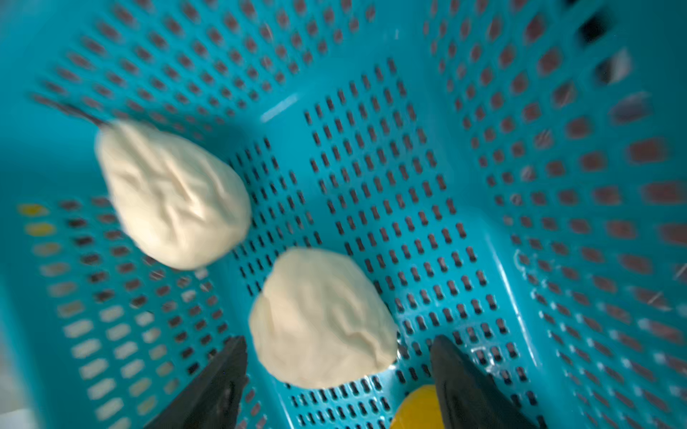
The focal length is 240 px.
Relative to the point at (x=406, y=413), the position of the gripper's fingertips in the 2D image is higher.
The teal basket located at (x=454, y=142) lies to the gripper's right.
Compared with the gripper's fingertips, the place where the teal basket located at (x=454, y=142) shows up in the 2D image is higher.
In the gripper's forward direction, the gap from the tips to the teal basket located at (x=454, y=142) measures 8.6 centimetres.
